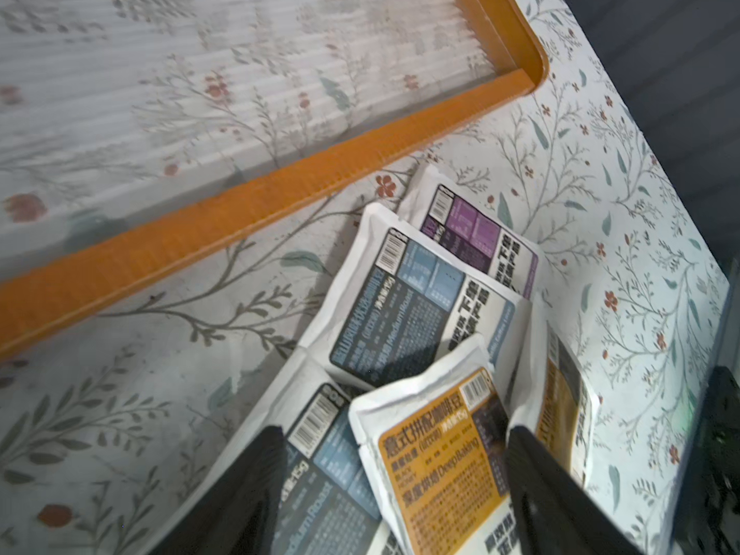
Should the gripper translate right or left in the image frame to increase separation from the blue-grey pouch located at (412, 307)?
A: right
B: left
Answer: B
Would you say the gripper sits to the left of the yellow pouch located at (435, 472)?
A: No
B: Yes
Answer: B
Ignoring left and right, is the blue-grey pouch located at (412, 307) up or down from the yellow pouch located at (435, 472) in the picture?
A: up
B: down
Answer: A
